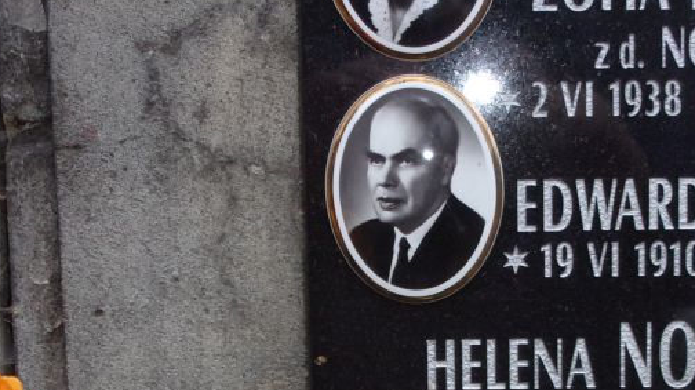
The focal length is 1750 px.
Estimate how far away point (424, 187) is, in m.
0.77
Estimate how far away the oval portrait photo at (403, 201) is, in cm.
77.9
